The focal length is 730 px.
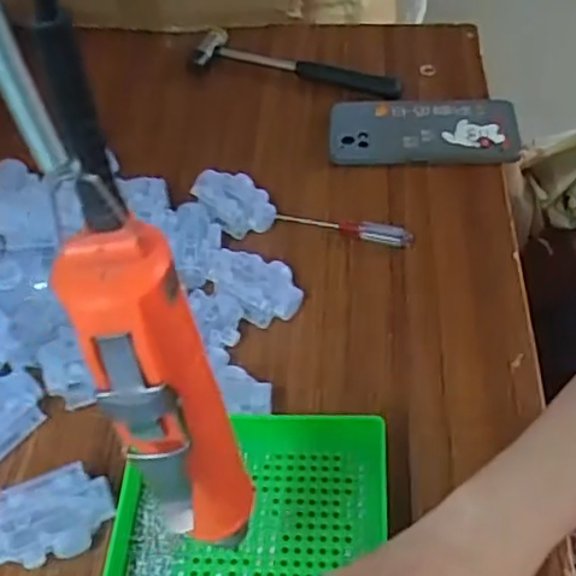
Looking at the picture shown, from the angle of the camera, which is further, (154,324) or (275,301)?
(275,301)

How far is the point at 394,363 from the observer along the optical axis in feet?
1.649

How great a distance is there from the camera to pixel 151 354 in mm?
205

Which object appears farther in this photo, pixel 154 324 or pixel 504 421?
pixel 504 421

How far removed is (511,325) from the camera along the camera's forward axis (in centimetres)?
50.9

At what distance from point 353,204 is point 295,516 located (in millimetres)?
263

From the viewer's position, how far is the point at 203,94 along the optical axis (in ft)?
2.314

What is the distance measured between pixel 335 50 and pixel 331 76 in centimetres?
10.3

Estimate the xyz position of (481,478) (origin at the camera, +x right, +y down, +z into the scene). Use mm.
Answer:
(91, 90, 347)

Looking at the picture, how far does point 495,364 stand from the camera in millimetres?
492

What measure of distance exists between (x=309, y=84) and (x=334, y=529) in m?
0.418

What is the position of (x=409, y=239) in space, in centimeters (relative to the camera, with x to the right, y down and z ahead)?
(9.3, -3.8, 55.4)

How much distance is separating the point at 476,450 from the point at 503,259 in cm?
15.9

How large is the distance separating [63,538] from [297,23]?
0.543 meters

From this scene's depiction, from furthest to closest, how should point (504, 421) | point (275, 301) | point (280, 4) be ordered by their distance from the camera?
1. point (280, 4)
2. point (275, 301)
3. point (504, 421)

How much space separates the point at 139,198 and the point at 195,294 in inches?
4.32

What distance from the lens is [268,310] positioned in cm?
51.0

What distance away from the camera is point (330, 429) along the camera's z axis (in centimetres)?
43.0

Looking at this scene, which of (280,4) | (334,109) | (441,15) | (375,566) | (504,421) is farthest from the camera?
(441,15)

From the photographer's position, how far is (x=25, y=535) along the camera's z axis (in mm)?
417

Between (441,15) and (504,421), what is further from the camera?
(441,15)

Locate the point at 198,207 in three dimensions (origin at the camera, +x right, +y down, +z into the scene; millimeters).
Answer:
(-70, -63, 568)

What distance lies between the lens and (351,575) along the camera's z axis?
13.18 inches
